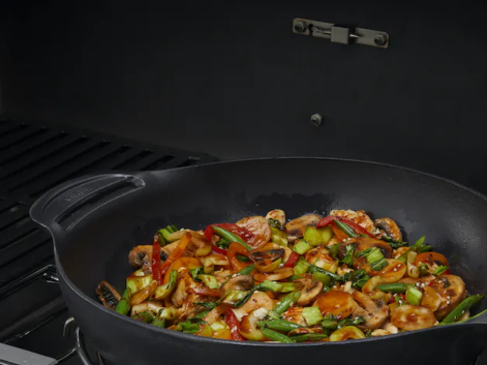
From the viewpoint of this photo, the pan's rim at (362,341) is 90.1 centimetres away.
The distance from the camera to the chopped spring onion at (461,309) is 106.1 centimetres.
